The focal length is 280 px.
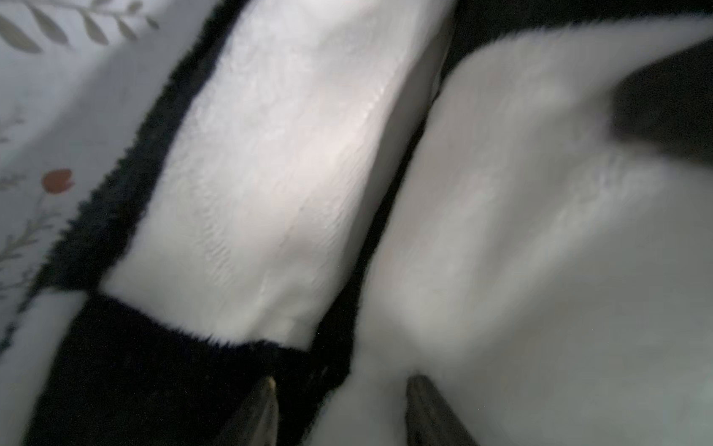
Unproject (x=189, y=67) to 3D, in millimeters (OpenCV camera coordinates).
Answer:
(-50, -43, 81)

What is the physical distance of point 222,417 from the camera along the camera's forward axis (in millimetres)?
102

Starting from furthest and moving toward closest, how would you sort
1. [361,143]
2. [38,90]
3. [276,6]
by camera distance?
[361,143] → [276,6] → [38,90]

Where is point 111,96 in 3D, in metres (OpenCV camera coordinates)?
(-0.067, -0.032, 0.073)

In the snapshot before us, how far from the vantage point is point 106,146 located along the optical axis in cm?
7.4

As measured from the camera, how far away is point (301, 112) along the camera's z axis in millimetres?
94

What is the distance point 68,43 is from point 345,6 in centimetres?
7.9

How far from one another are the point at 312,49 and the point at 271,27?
0.045 ft

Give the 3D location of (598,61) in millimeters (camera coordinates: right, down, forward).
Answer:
(64, -40, 81)

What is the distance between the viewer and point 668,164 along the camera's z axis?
0.229ft

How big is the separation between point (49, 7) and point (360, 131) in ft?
0.290

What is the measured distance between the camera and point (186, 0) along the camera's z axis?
0.260 feet

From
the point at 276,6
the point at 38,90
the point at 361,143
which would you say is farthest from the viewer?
the point at 361,143

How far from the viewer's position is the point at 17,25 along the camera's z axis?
0.202 feet

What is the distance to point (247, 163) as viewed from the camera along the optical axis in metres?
0.089

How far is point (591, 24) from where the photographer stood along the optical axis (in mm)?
83

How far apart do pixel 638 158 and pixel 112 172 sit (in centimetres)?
13.5

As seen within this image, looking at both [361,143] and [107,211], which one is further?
[361,143]

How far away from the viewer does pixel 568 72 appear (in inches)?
3.34

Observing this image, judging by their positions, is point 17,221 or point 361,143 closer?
point 17,221
